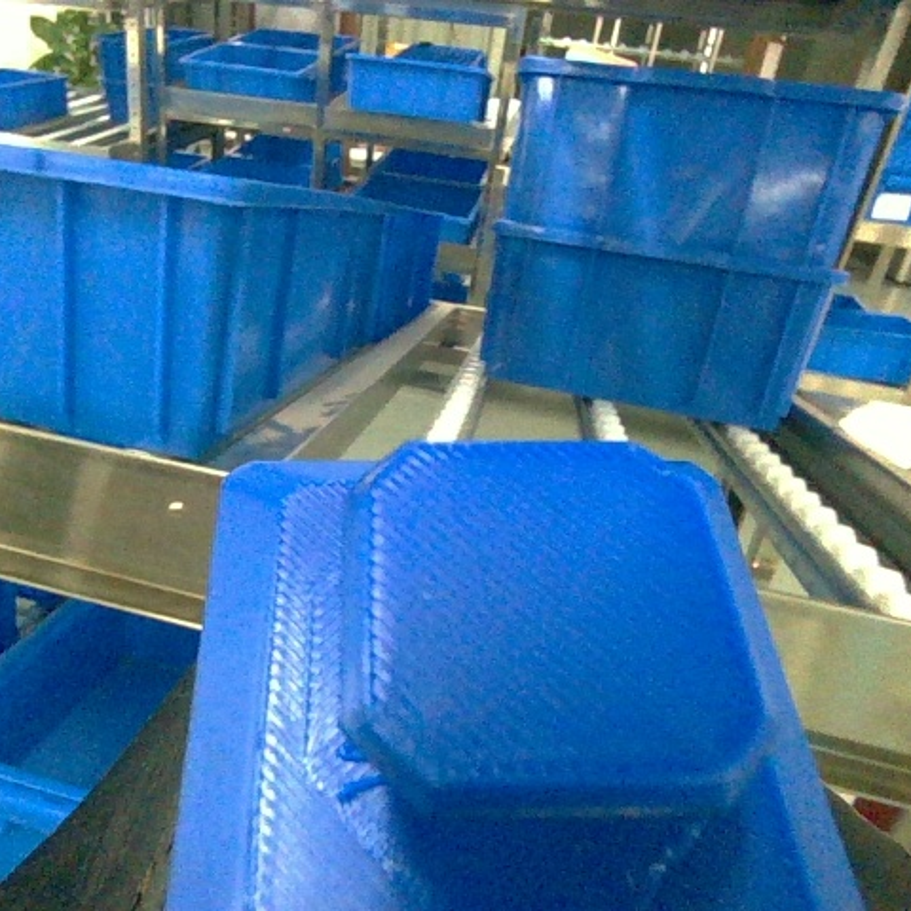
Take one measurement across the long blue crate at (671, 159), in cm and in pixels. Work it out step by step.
Real size ~ 32.8 cm
Edge pixels: (518, 143), (865, 180)
Size in pixels = sqrt((865 - 518)**2 + (180 - 143)**2) = 349 px
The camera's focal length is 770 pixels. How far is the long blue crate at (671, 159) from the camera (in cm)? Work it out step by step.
Depth = focal length * real size / size in pixels = 770 * 32.8 / 349 = 72.4 cm
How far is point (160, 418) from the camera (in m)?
0.470
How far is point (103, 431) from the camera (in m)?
0.487
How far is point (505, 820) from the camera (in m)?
0.058
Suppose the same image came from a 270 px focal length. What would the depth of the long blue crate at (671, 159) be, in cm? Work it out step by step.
Depth = focal length * real size / size in pixels = 270 * 32.8 / 349 = 25.4 cm
